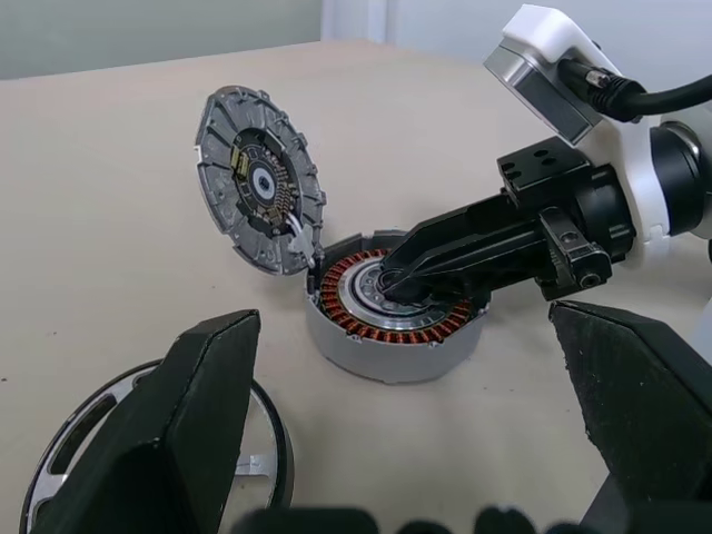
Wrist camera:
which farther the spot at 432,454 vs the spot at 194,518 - the spot at 432,454
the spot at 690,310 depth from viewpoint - 9.4 in
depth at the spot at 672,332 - 3.0 in
